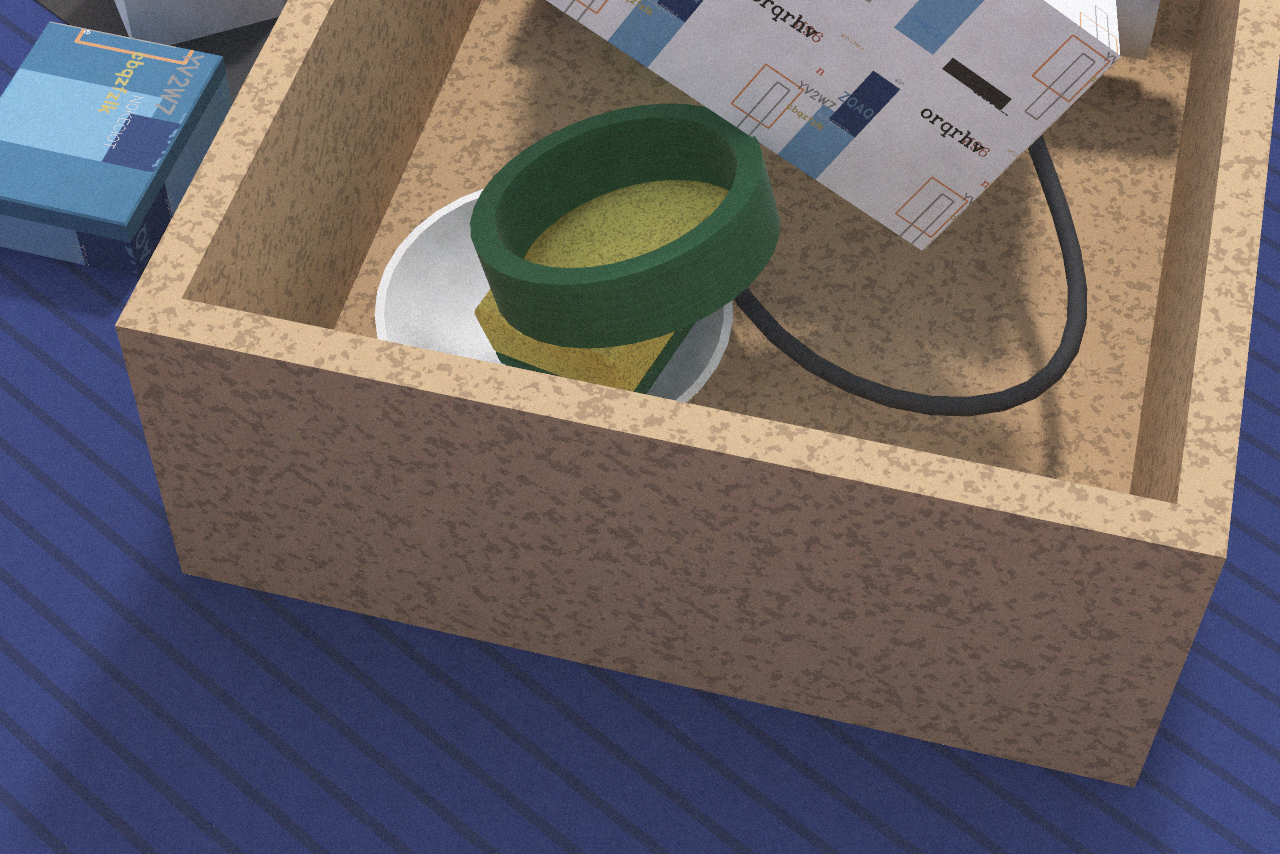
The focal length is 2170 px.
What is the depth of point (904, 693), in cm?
63.5
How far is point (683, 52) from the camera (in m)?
0.642
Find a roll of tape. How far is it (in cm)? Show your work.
Pixel: (646, 280)
Edge pixels: (487, 278), (767, 173)
Apparent size = √((767 − 487)² + (278 − 173)²) = 299 px
Actual size ≈ 8.8 cm
Distance = focal length × actual size / apparent size = 2170 × 8.8 / 299 = 63.9 cm
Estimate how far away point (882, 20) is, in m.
0.627
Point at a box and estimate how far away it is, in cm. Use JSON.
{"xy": [103, 144], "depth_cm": 76.3}
